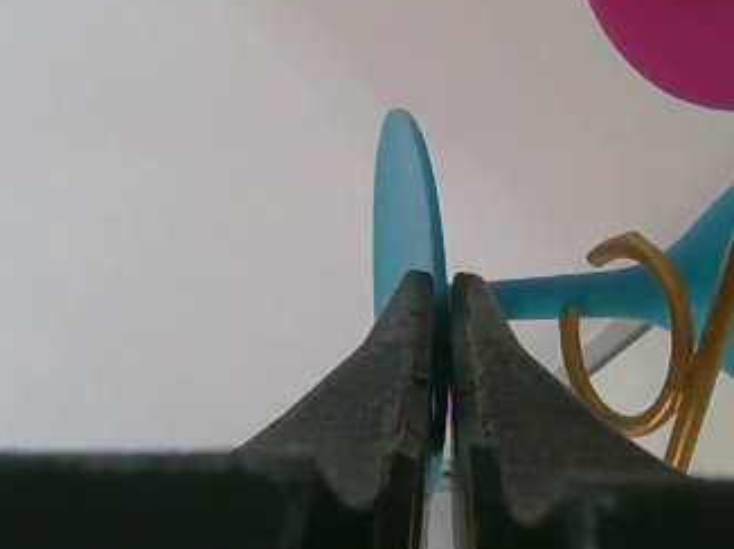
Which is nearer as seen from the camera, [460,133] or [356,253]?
[460,133]

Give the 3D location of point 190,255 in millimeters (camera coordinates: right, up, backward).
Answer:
(-108, 13, -556)

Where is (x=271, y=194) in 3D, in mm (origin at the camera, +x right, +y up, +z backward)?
(-54, 46, -507)

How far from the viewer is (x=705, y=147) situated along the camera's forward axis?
0.517m

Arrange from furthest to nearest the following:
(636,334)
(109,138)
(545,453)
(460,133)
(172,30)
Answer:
(636,334), (460,133), (109,138), (172,30), (545,453)

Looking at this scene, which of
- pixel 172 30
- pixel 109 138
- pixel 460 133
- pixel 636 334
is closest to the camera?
pixel 172 30

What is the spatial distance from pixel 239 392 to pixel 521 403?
0.699 m

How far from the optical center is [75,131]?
1.429ft

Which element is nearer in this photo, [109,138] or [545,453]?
[545,453]

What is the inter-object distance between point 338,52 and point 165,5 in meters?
0.081

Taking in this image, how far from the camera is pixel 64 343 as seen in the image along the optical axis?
643 mm

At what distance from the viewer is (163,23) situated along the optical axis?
1.235ft

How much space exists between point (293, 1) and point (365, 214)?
18.5 centimetres

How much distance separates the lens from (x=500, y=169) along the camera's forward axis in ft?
1.679

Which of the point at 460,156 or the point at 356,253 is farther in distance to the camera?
the point at 356,253

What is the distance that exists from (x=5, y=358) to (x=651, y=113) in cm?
47.2

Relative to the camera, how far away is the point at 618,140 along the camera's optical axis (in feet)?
1.637

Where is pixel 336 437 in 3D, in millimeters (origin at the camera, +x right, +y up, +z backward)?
(-3, -15, -83)

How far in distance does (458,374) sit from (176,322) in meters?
0.555

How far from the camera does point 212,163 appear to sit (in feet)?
1.551

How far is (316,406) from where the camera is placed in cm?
9.2

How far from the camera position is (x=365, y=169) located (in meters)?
0.495

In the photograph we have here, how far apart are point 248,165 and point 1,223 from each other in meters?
0.140
